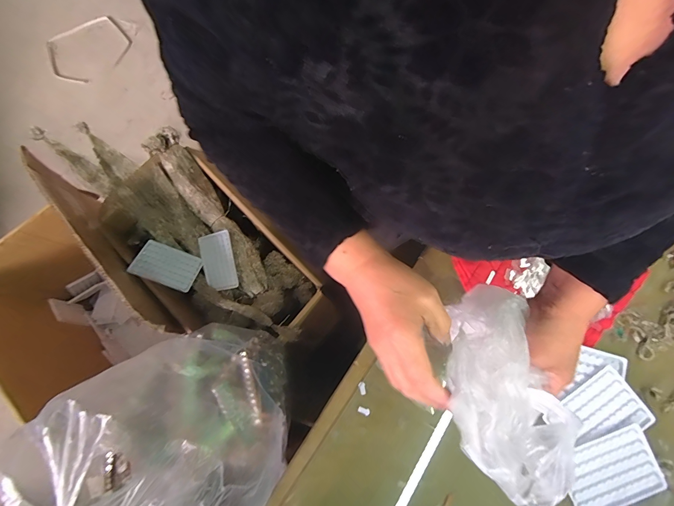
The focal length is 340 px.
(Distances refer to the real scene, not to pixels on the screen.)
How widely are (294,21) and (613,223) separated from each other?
0.21m

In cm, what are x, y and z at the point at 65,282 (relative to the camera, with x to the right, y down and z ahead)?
(-84.3, 9.2, 104.9)

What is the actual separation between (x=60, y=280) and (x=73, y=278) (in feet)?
0.13

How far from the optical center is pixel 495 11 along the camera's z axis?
0.462ft

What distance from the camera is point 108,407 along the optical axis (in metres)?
0.52

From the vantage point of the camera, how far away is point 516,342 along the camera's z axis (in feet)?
1.04

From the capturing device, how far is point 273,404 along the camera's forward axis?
0.56 metres

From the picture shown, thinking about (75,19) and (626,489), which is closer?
(626,489)

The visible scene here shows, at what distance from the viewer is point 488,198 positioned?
20.4cm

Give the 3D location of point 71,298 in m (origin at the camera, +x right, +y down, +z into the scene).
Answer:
(-0.863, 0.148, 1.099)

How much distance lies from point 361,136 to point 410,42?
2.03 inches

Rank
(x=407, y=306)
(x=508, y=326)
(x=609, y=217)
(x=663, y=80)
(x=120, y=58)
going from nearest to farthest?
1. (x=663, y=80)
2. (x=609, y=217)
3. (x=407, y=306)
4. (x=508, y=326)
5. (x=120, y=58)

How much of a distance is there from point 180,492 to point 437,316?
38.3 cm

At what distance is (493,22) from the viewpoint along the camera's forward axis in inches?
5.66

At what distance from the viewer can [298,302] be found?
0.79 metres

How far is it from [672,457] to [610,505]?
0.444 ft

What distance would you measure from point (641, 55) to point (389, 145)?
0.12 meters

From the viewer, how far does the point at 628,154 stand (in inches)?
6.90

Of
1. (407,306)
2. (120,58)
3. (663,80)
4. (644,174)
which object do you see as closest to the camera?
(663,80)

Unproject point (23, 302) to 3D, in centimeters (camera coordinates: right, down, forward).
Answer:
(-89.1, 14.1, 96.1)

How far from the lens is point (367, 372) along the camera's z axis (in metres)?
0.51

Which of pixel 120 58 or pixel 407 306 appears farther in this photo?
pixel 120 58

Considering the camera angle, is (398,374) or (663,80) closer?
(663,80)
